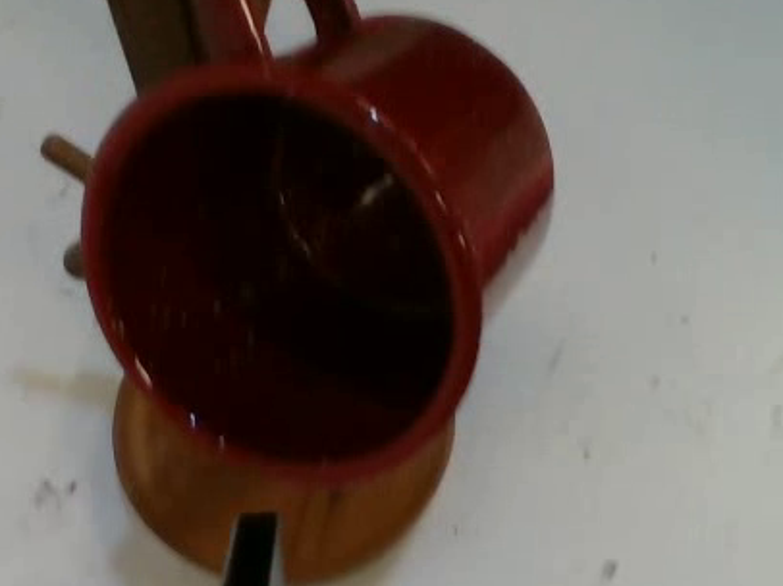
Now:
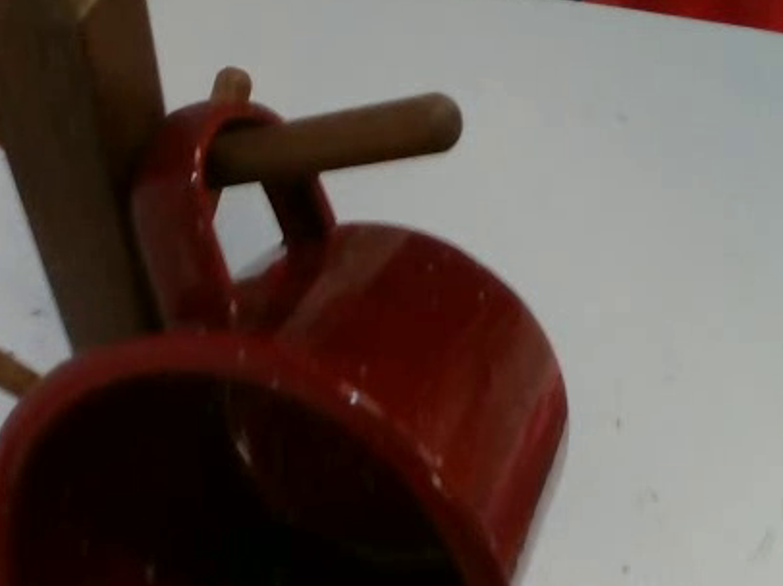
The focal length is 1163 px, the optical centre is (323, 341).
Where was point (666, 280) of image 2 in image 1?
[703, 130]
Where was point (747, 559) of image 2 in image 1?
[768, 372]
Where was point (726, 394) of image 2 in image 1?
[755, 229]
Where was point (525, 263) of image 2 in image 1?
[571, 119]
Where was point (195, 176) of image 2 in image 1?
out of view
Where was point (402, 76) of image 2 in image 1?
out of view
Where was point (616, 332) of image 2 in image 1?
[654, 178]
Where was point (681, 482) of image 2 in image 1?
[710, 307]
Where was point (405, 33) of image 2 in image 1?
out of view
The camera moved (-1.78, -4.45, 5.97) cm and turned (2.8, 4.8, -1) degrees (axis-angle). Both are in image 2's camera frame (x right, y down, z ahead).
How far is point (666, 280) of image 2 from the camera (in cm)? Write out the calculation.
In image 1: (703, 130)
Lens distortion: small
Corrected for the turn = (703, 130) rotated by (-2.8, -4.8, 1) degrees = (598, 198)
Shift in y = 198 - 280 = -82 px
Pixels from centre = 198 - 341 = -143 px
Depth = (focal length * move down - pixels from centre * move ahead) / shift = (1163 * (-4.45) - (-143) * 5.97) / (-82) = (-5175.35 - (-853.71)) / (-82) = -4321.64 / (-82) = 52.7 cm
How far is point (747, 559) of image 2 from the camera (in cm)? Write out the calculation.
In image 1: (768, 372)
Lens distortion: small
Corrected for the turn = (768, 372) rotated by (-2.8, -4.8, 1) degrees = (659, 434)
Shift in y = 434 - 559 = -125 px
Pixels from centre = 434 - 341 = 93 px
Depth = (focal length * move down - pixels from centre * move ahead) / shift = (1163 * (-4.45) - 93 * 5.97) / (-125) = (-5175.35 - 555.21) / (-125) = -5730.56 / (-125) = 45.8 cm
